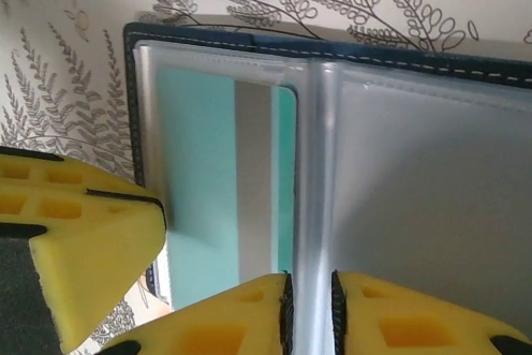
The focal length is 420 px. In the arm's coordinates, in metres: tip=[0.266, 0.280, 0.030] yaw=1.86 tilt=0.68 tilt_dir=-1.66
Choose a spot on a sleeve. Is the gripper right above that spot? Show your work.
Sleeve: at (315, 176)
Where the gripper would land: (347, 263)
Offset right in the picture ≈ -0.008 m
Offset up in the picture ≈ 0.021 m
Picture right, in the arm's axes = (cos(yaw), sin(yaw)) = (cos(1.86), sin(1.86)) = (-0.285, 0.958)
Picture up, in the arm's axes = (-sin(yaw), cos(yaw)) = (-0.958, -0.285)
Move = offset right × picture right + offset up × picture up = -0.008 × (-0.285, 0.958) + 0.021 × (-0.958, -0.285) = (-0.018, -0.014) m
New position = tip + move = (0.266, 0.280) + (-0.018, -0.014) = (0.248, 0.266) m
Length of the move = √((-0.018)² + (-0.014)²) = 0.023 m
Lined up (within 0.02 m)? 0.023 ≥ 0.02, so no
